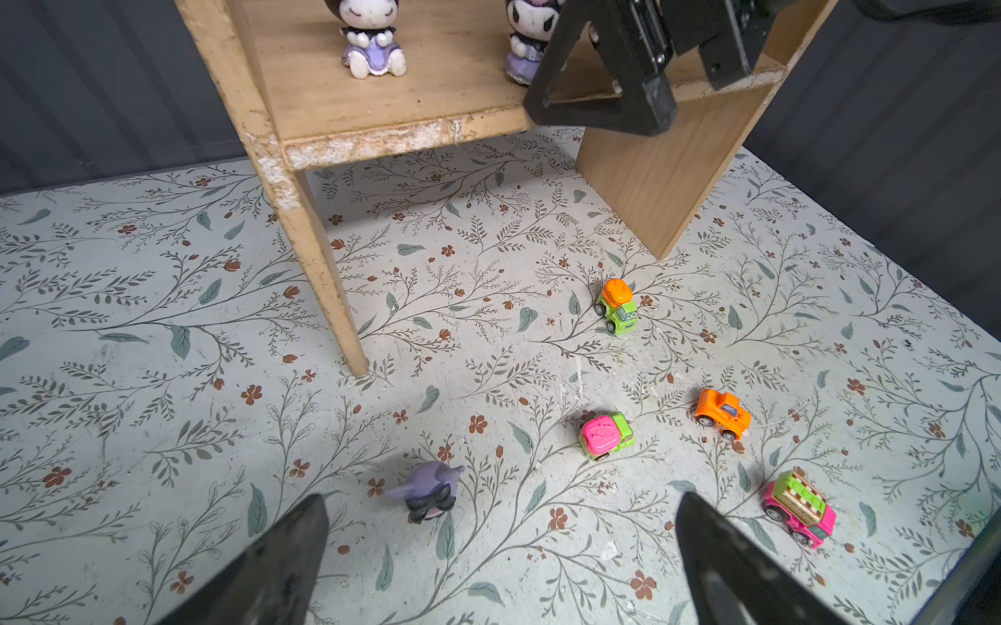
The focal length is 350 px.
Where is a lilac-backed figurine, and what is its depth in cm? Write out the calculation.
Location: (429, 491)
Endpoints: (413, 467), (451, 509)
Apparent size = √((451 − 413)² + (509 − 467)²) = 57 px
Physical size ≈ 3.7 cm
Distance = focal length × physical size ÷ apparent size = 350 × 3.7 ÷ 57 = 22.7 cm
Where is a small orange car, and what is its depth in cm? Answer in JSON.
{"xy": [721, 413], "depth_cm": 32.4}
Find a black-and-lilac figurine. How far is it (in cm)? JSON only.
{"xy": [529, 22], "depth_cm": 18.3}
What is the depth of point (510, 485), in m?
0.29
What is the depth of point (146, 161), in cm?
45.4
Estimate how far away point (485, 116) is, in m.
0.19
